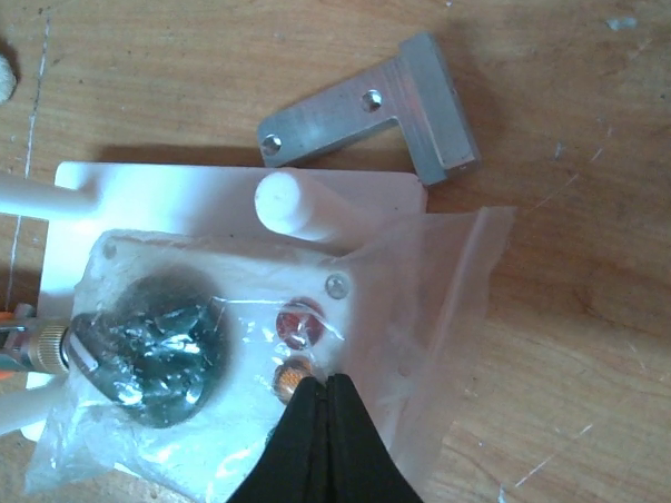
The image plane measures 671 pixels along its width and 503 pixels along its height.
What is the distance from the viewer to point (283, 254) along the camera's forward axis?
111mm

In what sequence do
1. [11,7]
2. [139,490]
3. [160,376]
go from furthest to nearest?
[11,7]
[139,490]
[160,376]

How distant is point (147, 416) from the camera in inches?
4.50

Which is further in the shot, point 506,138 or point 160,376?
point 506,138

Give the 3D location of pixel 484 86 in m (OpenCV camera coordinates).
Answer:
(0.051, -0.056, 0.147)

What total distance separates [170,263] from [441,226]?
0.279 ft

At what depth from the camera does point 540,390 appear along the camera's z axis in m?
0.136

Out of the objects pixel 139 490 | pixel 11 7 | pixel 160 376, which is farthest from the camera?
pixel 11 7

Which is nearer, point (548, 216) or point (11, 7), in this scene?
point (548, 216)

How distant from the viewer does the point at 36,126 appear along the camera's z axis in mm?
213

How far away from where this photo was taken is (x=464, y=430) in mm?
142

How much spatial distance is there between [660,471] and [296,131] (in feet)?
0.508

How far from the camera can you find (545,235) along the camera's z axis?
0.454ft

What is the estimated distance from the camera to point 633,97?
0.437ft

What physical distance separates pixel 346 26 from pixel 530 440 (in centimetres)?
15.8

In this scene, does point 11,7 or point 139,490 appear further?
point 11,7

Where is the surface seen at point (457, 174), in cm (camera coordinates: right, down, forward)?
(3.9, -2.5, 13.9)

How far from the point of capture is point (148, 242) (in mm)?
123

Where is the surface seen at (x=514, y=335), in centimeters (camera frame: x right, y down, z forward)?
(5.7, 2.7, 13.9)

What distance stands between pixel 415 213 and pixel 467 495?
0.093 meters

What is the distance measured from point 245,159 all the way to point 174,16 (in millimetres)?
79

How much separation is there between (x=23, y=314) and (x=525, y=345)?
0.656 feet

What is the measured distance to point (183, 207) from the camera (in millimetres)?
163
